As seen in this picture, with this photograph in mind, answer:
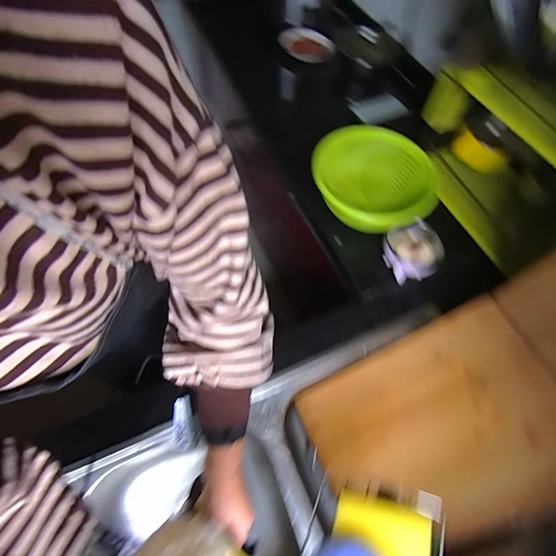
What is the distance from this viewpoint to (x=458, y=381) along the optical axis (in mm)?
564

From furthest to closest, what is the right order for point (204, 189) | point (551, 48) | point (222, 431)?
1. point (551, 48)
2. point (222, 431)
3. point (204, 189)

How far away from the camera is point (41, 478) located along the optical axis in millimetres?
316

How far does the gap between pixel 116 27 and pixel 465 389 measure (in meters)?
0.656

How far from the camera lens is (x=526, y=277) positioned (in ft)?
1.721

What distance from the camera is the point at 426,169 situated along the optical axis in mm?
720

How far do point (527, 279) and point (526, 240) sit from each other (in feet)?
0.539

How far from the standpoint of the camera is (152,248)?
0.236m

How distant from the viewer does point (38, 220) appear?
0.590 ft

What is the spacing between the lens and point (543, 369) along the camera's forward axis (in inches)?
20.27

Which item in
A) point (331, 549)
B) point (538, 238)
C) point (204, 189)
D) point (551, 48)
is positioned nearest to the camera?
point (204, 189)

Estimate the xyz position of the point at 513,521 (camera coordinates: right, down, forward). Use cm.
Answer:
(37.4, 38.7, 50.2)

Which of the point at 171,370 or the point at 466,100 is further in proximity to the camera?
the point at 466,100

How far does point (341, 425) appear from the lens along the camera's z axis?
0.604 meters

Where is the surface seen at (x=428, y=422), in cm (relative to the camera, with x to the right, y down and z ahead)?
(26.8, 25.7, 56.1)

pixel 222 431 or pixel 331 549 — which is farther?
pixel 222 431

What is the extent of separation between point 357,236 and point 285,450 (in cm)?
44.7

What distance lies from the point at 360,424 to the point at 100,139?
1.989 feet

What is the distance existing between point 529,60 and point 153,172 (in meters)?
0.663

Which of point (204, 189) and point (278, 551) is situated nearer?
point (204, 189)

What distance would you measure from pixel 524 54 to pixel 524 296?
0.401 meters

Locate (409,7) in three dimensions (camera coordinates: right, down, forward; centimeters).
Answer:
(37.1, -76.4, 89.1)

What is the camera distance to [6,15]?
0.119 meters
